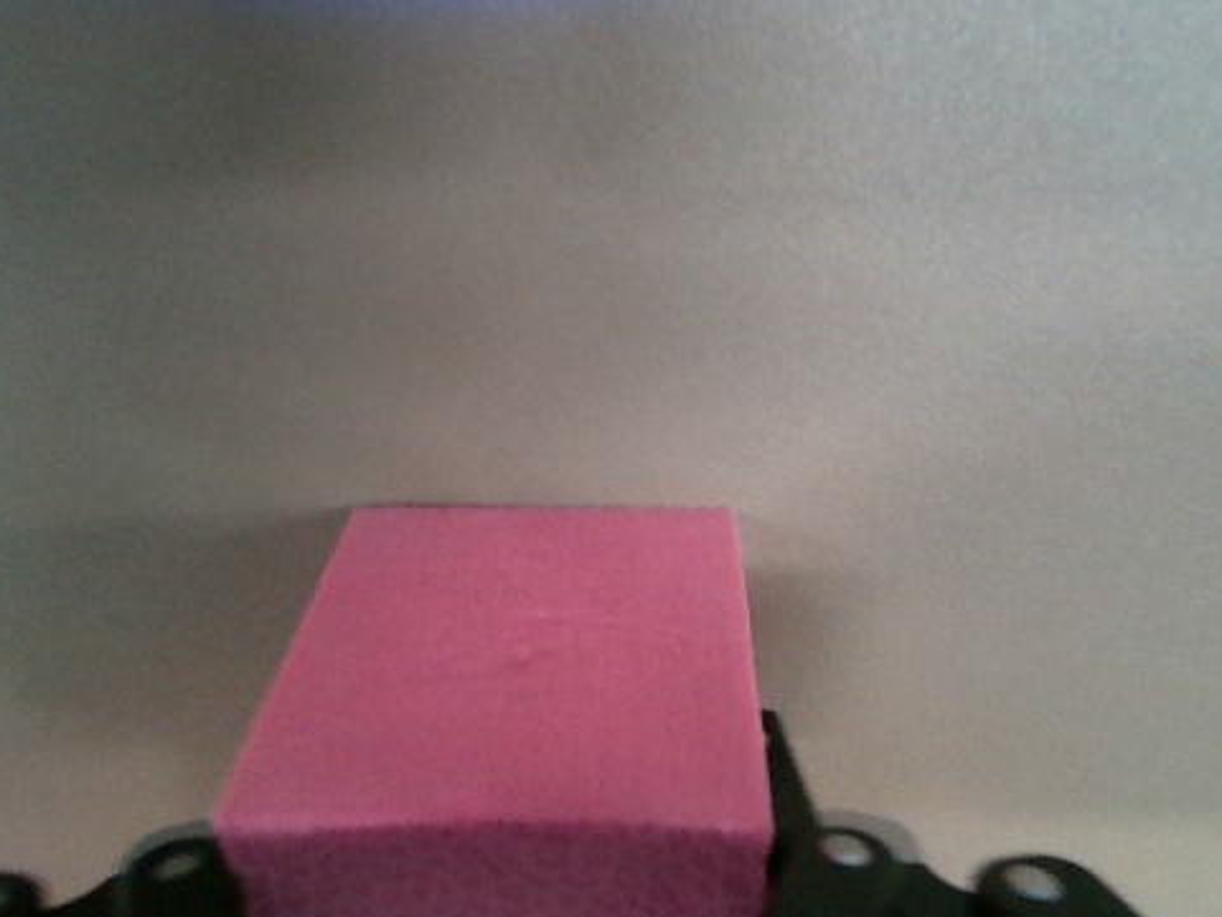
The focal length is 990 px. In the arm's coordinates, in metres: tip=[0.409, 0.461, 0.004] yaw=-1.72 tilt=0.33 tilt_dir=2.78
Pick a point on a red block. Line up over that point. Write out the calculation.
Red block: pixel (501, 786)
Spot straight below the gripper: (545, 717)
Gap right in the picture ≈ 0.002 m
Gap up in the picture ≈ 0.038 m, ignoring height (the point only appears below the landing spot because of the viewpoint)
Picture right, in the arm's axes = (cos(yaw), sin(yaw)) = (cos(-1.72), sin(-1.72)) = (-0.149, -0.989)
Picture up, in the arm's axes = (-sin(yaw), cos(yaw)) = (0.989, -0.149)
Move = gap right × picture right + gap up × picture up = 0.002 × (-0.149, -0.989) + 0.038 × (0.989, -0.149) = (0.037, -0.008) m
Target = tip + move = (0.409, 0.461) + (0.037, -0.008) = (0.446, 0.453) m
Distance to move = √(0.037² + (-0.008)²) = 0.038 m
Lined up to begin with (within 0.02 m)? 0.038 ≥ 0.02, so no
